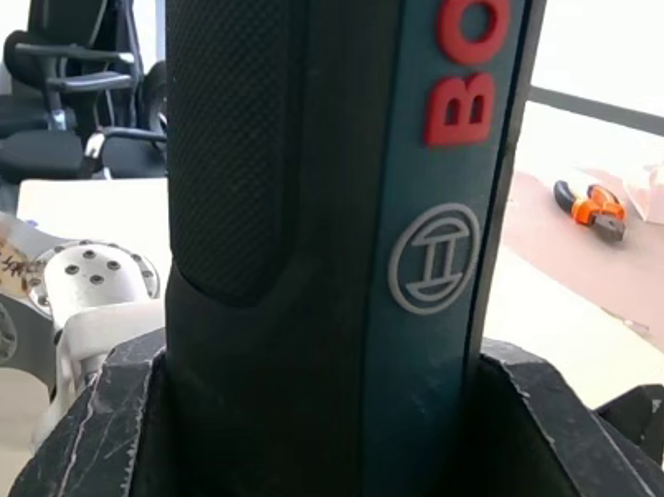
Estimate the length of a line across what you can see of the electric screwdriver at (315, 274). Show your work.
Actual span: about 3.3 cm
Edge pixels: (172, 274), (489, 274)
Span in pixels = 489 - 172 = 317 px
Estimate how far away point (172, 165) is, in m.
0.067
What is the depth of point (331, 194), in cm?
5.7
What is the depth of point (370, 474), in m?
0.069
